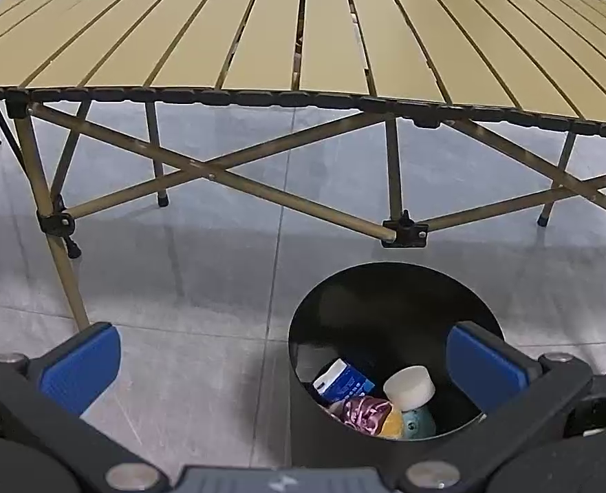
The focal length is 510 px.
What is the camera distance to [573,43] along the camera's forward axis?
52.4 centimetres

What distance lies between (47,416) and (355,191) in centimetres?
106.4

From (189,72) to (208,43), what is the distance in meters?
0.069

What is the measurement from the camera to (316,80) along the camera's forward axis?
390 millimetres

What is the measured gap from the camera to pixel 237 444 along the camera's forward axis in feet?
2.219

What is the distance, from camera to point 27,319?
80.7cm

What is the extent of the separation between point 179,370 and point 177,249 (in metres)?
0.275

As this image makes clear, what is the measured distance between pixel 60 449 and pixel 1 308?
36.14 inches

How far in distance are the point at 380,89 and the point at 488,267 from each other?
0.661m

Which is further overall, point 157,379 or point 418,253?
point 418,253

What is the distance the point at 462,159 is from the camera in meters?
1.224

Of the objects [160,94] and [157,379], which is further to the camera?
[157,379]

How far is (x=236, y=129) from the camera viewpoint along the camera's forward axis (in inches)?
50.77

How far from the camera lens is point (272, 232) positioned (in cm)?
100.6

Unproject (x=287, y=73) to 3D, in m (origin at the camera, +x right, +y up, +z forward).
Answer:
(-0.012, 0.140, 0.401)

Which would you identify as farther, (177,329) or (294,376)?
(177,329)

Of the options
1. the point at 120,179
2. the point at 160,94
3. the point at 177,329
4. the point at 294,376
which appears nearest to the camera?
the point at 160,94

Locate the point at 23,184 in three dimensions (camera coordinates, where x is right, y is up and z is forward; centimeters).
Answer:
(-66.7, 13.7, 109.1)

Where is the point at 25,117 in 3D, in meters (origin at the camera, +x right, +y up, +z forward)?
(-0.275, 0.124, 0.444)

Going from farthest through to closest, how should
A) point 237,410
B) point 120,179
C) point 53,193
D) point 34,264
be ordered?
point 120,179 → point 34,264 → point 237,410 → point 53,193

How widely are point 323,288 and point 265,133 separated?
2.670ft

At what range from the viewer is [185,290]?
88.3 cm

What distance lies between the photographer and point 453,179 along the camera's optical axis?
1157mm
